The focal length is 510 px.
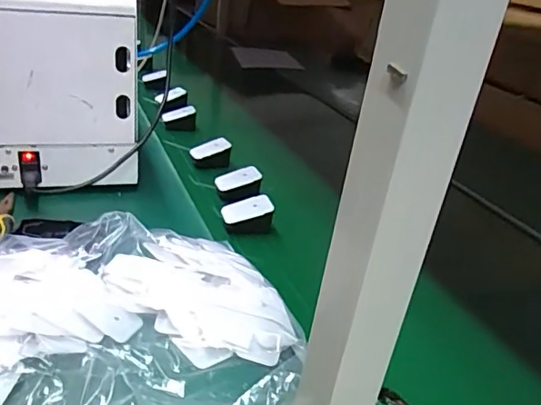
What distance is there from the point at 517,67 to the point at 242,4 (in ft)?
3.470

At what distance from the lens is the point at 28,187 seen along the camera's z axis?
2.235ft

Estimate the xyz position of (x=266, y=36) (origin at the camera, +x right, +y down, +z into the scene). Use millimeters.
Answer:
(-21, -670, 2088)

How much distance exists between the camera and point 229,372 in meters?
0.463

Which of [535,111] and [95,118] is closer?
[95,118]

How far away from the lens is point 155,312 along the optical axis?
505 mm

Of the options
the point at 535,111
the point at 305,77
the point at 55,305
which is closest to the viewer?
the point at 55,305

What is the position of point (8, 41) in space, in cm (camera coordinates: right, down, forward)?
(-32.4, -19.9, 60.9)

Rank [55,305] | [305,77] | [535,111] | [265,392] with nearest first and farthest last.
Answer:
[265,392] < [55,305] < [535,111] < [305,77]

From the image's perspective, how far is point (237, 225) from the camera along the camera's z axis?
69.3 cm

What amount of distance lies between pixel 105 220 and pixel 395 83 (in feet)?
1.320

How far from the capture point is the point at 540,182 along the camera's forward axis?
3.161 ft

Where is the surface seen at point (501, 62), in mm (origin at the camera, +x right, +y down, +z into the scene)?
(673, -412, 1582)

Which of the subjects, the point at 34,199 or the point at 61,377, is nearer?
the point at 61,377

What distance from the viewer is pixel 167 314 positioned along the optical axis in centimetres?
49.8

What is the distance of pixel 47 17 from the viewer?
612 mm

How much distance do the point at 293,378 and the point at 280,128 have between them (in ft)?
7.108

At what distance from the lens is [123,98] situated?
0.691 metres

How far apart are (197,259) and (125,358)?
144 millimetres

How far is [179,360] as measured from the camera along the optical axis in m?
0.461

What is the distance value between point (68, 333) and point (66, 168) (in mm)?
328

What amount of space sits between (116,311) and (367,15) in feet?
6.301

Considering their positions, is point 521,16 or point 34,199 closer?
point 34,199
